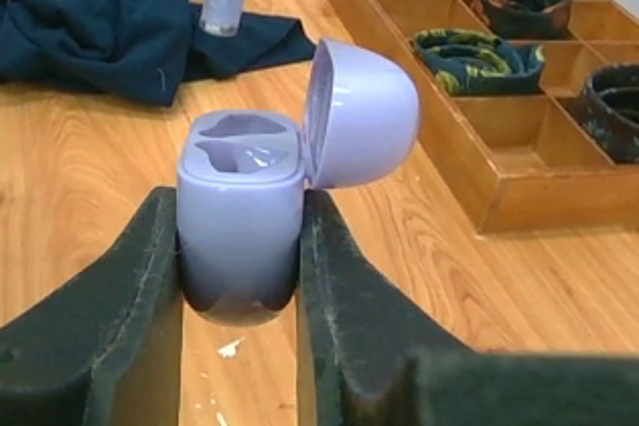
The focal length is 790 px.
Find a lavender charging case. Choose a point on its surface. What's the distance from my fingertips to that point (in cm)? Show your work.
Where the fingertips would meet: pixel (245, 208), depth ≈ 14.9 cm
Lavender charging case: pixel (248, 165), depth ≈ 12.5 cm
Forward = object depth - fingertip depth = 12.5 - 14.9 = -2.4 cm
Right of the fingertips ≈ 0.1 cm
Down from the fingertips ≈ -1.0 cm
Distance = √(forward² + right² + down²) = √((-2.4)² + 0.1² + (-1.0)²) = 2.6 cm
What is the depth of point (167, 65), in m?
0.574
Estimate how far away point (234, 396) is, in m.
0.382
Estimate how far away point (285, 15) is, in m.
0.743
